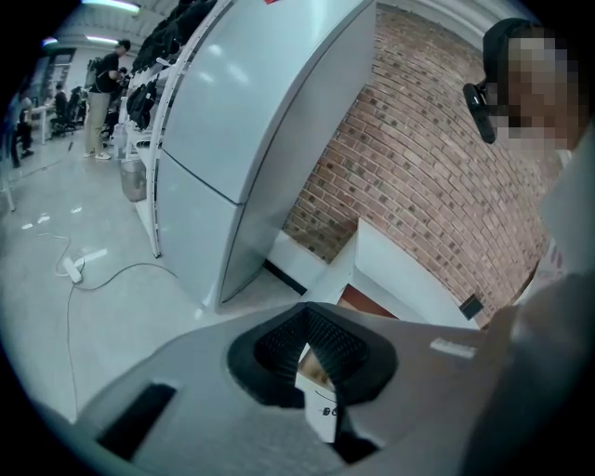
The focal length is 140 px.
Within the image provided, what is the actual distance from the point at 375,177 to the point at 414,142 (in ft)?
1.021

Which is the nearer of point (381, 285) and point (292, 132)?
point (381, 285)

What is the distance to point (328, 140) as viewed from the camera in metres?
0.669

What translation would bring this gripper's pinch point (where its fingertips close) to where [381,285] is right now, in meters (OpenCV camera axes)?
(0.168, 0.066, 0.166)

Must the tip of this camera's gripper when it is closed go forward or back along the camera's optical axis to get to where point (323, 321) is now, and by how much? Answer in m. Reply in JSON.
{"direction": "back", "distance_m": 0.027}

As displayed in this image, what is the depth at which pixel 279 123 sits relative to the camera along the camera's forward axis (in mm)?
273

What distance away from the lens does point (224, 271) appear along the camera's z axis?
486 millimetres

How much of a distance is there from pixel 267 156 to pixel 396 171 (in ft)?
2.351

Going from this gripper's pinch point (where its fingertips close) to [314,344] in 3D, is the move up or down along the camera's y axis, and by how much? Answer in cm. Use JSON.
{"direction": "down", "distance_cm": 3.3}

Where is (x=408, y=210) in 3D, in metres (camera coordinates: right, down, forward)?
(0.614, -0.124, 0.692)

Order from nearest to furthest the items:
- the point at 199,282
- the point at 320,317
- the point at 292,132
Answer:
the point at 320,317 < the point at 292,132 < the point at 199,282

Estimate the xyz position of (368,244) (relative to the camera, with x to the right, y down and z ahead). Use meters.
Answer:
(0.232, 0.042, 0.461)

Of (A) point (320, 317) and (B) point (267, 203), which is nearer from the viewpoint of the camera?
(A) point (320, 317)

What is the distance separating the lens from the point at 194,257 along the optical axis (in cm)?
49.5

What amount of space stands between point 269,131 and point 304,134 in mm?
197

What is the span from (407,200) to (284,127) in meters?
0.754

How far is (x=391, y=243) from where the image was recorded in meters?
0.726

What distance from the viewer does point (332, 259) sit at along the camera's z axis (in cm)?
94.8

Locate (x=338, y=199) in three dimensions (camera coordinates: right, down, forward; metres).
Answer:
(0.223, -0.199, 0.825)

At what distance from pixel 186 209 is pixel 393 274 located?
0.714 meters

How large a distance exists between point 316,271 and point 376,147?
34.67 inches

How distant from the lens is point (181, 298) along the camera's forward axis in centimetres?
59.7

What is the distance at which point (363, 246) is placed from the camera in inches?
15.74

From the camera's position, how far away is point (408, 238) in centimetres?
73.0

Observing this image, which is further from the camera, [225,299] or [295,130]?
[225,299]

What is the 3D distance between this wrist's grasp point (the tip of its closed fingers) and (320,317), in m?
0.024

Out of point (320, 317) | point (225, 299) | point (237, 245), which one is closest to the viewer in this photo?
point (320, 317)
